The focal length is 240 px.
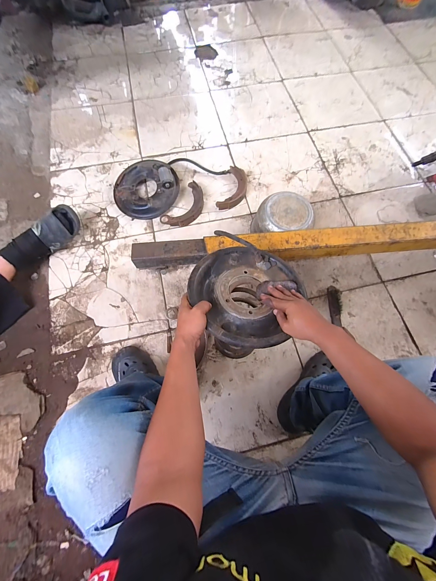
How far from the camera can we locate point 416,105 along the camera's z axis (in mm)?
1208

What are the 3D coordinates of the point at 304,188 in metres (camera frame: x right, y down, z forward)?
(0.376, -0.445, 1.041)

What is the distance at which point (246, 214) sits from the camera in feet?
3.26

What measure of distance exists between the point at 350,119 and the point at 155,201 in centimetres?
105.4

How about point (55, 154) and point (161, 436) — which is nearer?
point (161, 436)

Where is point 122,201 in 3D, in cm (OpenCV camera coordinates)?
(-39.0, -36.5, 98.4)

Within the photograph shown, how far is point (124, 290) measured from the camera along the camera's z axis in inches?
34.17

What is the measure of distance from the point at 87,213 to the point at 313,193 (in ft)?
3.12

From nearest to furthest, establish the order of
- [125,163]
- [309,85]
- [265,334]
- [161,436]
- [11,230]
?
[161,436] < [265,334] < [11,230] < [125,163] < [309,85]

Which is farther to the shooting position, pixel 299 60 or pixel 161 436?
pixel 299 60

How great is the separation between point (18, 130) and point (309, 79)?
1.47 meters

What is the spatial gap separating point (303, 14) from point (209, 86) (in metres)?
0.89

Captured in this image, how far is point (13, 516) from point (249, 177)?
1346 millimetres

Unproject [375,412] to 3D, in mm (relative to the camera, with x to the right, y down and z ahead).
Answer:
(229, 177, 349)

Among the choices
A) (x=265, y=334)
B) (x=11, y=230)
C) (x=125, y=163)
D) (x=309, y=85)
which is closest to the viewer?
(x=265, y=334)

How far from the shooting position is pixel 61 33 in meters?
1.37

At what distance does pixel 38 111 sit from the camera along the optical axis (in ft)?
3.81

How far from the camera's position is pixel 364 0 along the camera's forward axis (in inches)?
58.83

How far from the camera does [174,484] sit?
290 millimetres

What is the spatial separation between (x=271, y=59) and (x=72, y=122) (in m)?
1.11

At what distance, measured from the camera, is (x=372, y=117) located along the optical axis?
3.888ft

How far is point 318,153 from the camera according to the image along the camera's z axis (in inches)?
43.78

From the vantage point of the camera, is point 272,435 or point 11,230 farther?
point 11,230
